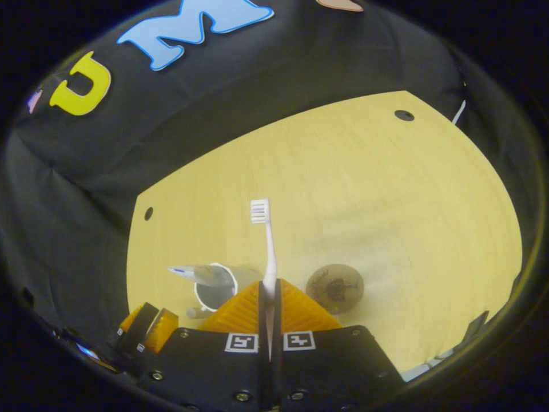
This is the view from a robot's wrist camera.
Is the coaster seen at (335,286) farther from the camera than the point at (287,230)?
no

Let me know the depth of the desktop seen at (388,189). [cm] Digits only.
30.2

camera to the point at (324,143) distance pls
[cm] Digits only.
41.4

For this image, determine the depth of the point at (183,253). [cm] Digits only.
41.9

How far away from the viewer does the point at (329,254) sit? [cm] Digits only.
29.5

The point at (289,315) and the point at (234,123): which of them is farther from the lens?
point at (234,123)

